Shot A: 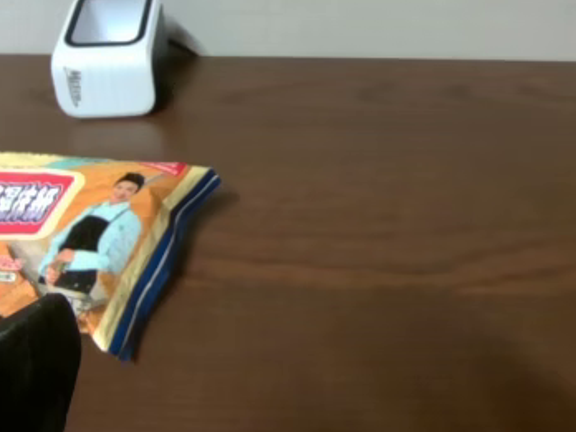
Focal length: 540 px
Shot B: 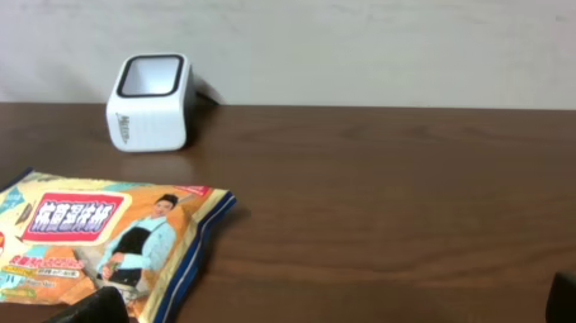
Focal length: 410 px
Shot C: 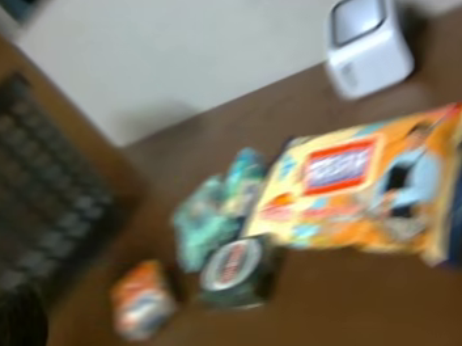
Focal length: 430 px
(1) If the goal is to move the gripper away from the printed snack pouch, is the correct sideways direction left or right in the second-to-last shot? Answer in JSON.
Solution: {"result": "right"}
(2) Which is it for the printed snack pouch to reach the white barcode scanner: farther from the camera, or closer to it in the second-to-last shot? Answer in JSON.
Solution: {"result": "farther"}
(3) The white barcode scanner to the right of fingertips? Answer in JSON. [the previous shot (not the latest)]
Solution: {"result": false}
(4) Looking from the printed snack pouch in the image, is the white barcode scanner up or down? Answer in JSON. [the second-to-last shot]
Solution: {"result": "up"}
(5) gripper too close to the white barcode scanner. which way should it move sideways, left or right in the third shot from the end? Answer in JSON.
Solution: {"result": "right"}
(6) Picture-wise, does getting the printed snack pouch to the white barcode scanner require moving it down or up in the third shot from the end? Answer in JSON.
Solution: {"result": "up"}
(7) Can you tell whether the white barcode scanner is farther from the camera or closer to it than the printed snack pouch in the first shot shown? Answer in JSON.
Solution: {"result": "farther"}
